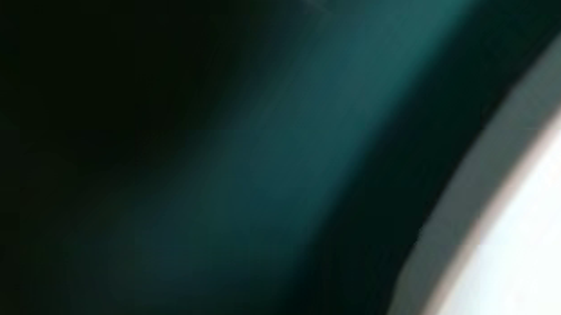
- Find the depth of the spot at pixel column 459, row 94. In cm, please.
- About 7.4 cm.
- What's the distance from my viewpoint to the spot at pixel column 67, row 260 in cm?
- About 7.4 cm.
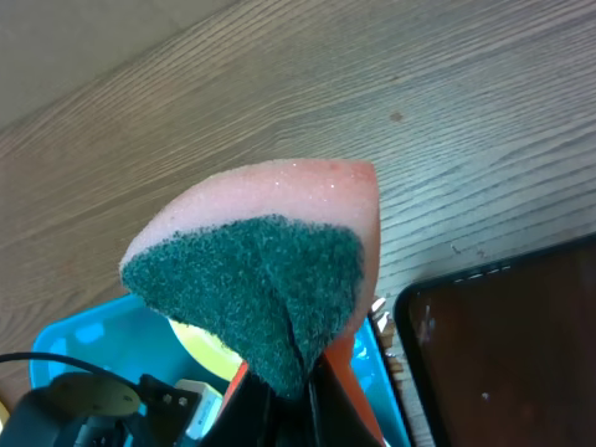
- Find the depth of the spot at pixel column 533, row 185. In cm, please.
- About 32.9 cm.
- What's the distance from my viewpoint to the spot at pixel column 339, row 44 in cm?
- About 39.7 cm.
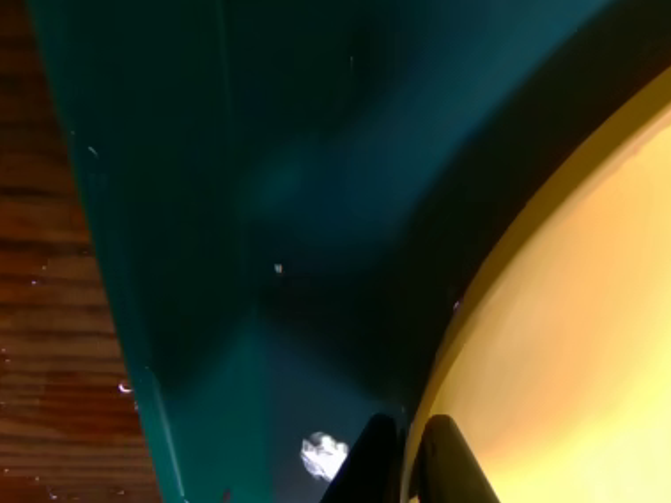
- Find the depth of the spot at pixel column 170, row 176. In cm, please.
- About 8.5 cm.
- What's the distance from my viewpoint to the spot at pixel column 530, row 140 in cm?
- About 8.0 cm.
